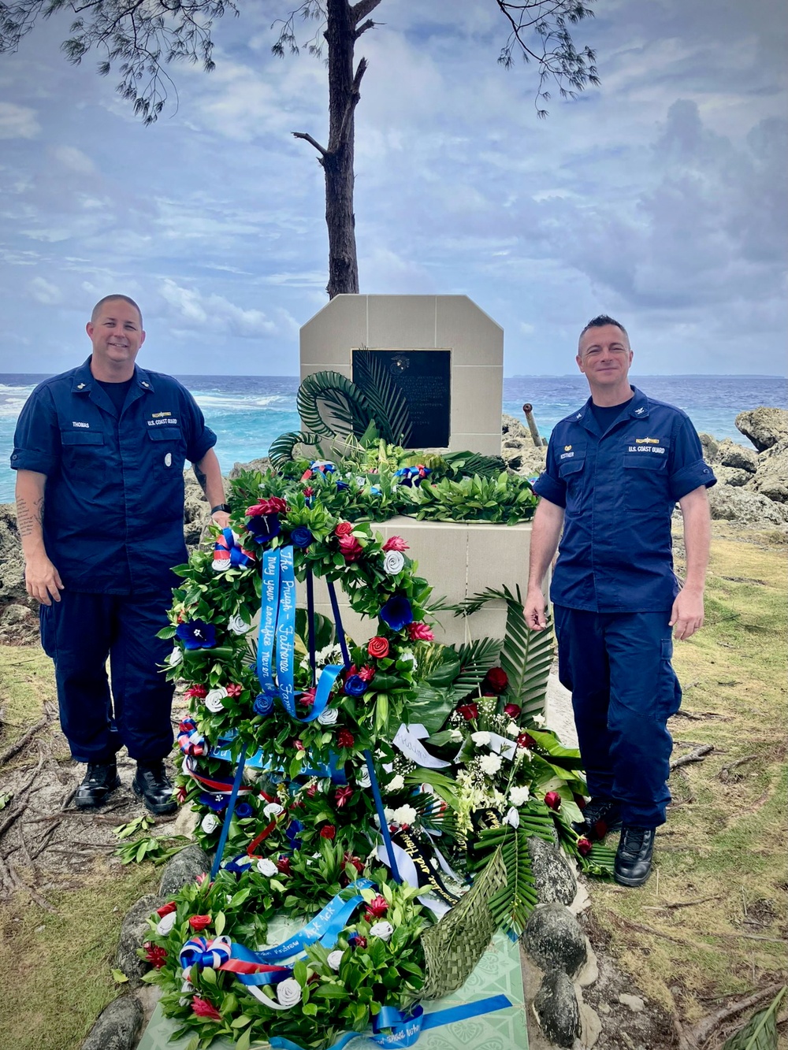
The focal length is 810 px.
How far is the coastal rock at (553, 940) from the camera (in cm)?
237.1
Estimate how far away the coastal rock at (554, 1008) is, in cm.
211.1
